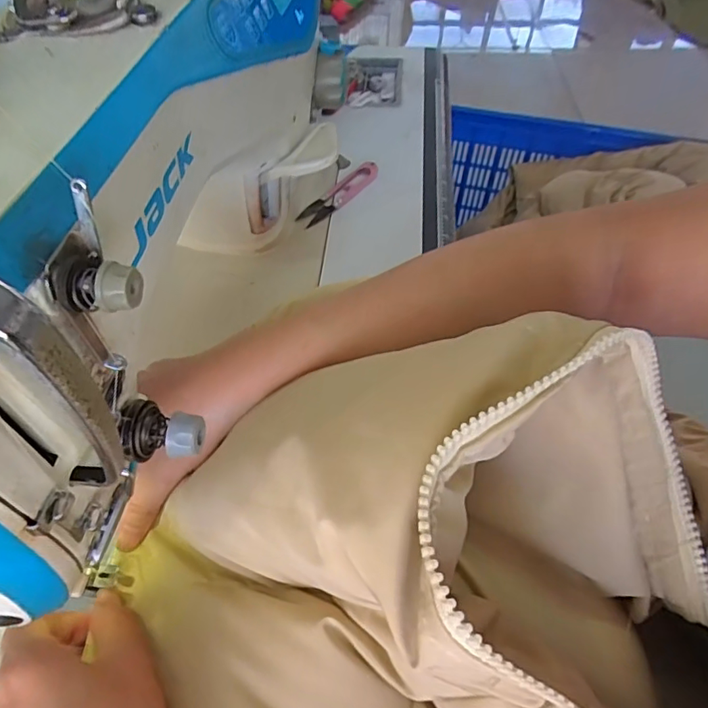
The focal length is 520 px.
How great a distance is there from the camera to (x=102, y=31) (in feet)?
0.628

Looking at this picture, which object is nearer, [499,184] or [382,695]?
[382,695]

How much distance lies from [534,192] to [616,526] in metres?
0.919

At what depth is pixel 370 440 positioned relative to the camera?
7.58 inches

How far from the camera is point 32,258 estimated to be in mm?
140

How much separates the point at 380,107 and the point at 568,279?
0.388 meters

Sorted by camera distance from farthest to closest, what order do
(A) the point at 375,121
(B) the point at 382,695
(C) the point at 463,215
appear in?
(C) the point at 463,215 → (A) the point at 375,121 → (B) the point at 382,695

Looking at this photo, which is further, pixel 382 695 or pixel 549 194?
pixel 549 194

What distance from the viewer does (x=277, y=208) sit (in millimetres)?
409

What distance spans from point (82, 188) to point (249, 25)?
6.80 inches

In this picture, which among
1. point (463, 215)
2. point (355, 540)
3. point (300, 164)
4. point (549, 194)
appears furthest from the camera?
point (463, 215)

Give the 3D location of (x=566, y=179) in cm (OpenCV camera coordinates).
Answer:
(40.2, -33.4, 101.2)

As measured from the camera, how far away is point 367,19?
6.613ft

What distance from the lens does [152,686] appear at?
21.7 cm

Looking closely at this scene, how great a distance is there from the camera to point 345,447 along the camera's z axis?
0.643 ft

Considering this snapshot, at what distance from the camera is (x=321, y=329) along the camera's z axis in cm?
26.7

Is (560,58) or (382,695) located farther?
(560,58)

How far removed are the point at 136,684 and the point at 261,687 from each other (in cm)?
5.3

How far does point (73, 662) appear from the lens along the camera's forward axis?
0.213 metres

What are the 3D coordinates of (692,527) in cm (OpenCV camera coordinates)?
(13.8, 7.1, 22.7)

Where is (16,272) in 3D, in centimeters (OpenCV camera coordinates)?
(-9.3, -2.2, 13.6)

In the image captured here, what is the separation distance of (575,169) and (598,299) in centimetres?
88.1

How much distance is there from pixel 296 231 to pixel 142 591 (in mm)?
302
